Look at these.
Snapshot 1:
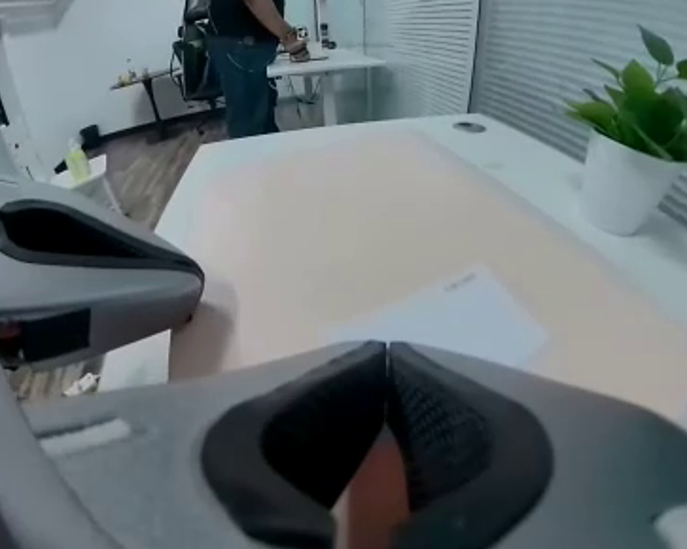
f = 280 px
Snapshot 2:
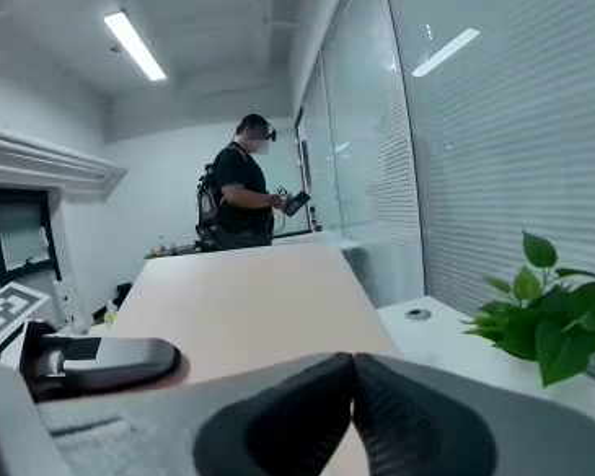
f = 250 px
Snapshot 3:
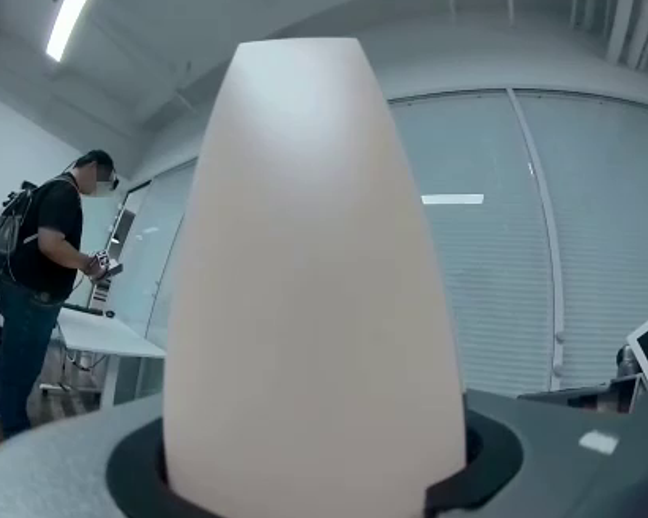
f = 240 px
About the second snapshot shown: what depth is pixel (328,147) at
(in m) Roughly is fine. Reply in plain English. The distance between the lens and pixel (328,147) is 2.00 m.
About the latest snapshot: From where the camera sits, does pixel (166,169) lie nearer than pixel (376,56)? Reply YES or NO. NO
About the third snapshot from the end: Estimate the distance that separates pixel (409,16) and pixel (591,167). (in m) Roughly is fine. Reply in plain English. A straight line from pixel (409,16) to pixel (591,167) would be 1.13 m long.
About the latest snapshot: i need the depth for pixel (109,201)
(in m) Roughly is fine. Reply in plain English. The camera is separated from pixel (109,201) by 2.66 m.
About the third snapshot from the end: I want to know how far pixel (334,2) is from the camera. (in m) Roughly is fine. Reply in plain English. The estimated depth of pixel (334,2) from the camera is 1.69 m.
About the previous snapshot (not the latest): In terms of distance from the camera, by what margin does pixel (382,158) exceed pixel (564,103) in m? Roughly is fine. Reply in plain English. Pixel (382,158) sits deeper in the scene than pixel (564,103), by 0.82 m.
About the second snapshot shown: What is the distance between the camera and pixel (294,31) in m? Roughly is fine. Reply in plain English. The depth at pixel (294,31) is 2.77 m.
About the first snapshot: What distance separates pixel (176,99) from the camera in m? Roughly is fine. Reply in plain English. The distance between the lens and pixel (176,99) is 2.90 m.
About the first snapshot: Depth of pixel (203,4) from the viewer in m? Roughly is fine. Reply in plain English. The camera is separated from pixel (203,4) by 0.93 m.
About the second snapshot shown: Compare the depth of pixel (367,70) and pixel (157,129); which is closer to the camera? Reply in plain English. Of pixel (367,70) and pixel (157,129), nearest the camera position is pixel (367,70).
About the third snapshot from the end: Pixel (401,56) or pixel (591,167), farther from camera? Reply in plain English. Of pixel (401,56) and pixel (591,167), the one with the larger depth is pixel (401,56).
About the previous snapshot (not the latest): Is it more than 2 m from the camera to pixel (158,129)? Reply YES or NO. YES
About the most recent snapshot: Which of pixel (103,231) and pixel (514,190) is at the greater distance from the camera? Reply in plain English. Measured from the camera, the farther of pixel (103,231) and pixel (514,190) is pixel (103,231).
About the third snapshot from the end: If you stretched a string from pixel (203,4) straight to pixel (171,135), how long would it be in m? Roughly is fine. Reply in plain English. A straight line from pixel (203,4) to pixel (171,135) would be 2.50 m long.
